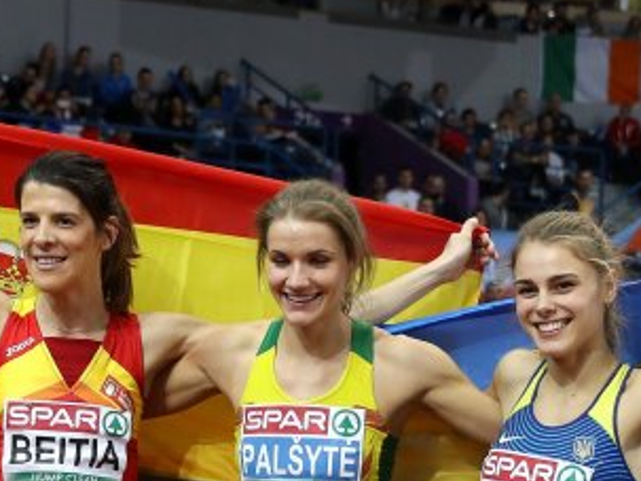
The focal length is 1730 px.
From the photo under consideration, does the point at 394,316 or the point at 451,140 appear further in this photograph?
the point at 451,140

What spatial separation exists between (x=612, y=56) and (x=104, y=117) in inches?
365

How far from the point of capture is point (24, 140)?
5.13 meters

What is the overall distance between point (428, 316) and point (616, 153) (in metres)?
17.4

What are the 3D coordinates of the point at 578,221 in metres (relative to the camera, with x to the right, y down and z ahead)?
(0.64, -0.05, 4.29)

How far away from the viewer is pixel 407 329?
493 cm

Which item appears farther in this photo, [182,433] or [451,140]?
[451,140]

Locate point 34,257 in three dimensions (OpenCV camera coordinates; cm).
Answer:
(-72, 4, 440)

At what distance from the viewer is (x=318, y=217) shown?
14.1 ft

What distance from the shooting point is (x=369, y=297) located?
491cm

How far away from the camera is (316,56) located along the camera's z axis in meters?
22.0

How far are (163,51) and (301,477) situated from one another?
53.3ft

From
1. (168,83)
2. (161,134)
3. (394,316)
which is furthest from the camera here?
(168,83)

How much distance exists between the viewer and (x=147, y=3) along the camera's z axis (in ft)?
66.1

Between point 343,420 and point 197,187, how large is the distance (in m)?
1.19

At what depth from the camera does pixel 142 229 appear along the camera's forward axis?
517cm

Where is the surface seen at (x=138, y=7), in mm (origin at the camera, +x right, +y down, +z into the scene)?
(-2100, -2685, 20070)

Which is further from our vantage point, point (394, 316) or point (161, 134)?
point (161, 134)

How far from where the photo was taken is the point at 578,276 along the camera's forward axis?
4.20 m

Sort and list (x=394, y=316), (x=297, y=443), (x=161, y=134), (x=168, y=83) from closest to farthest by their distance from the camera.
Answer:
(x=297, y=443) → (x=394, y=316) → (x=161, y=134) → (x=168, y=83)

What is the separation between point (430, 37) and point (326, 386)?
1914cm

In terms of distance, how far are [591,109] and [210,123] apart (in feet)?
26.9

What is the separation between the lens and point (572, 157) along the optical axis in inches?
868
